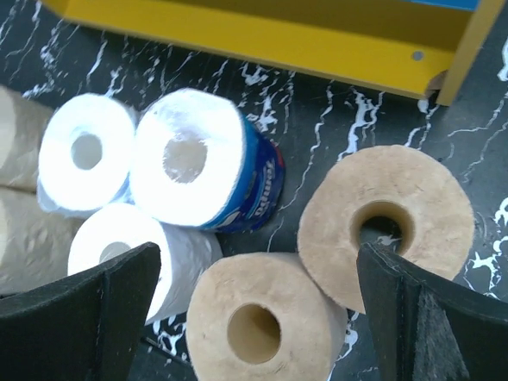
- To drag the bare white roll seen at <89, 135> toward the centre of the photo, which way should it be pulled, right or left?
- right
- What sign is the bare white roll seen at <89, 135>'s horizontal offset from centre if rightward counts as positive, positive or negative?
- negative
